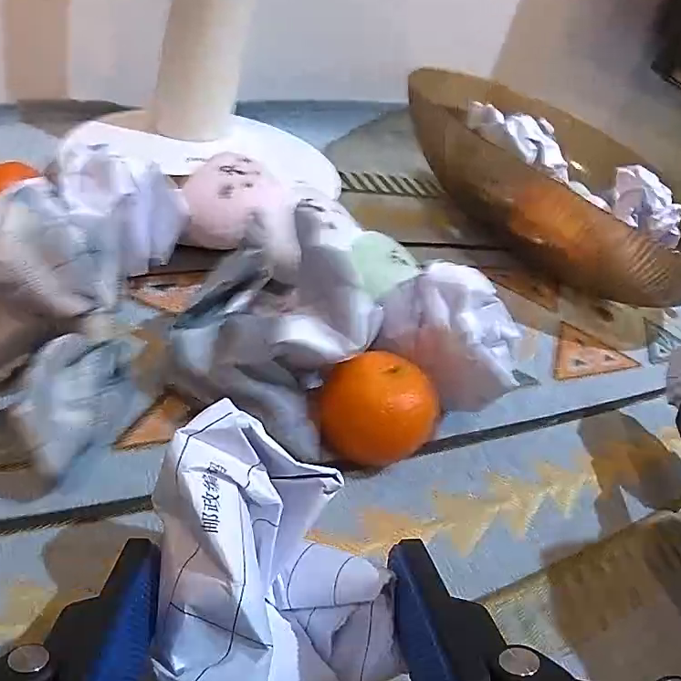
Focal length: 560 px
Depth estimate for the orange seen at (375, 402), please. The depth is 16.5 centimeters.
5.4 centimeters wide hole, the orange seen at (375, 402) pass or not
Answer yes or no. yes
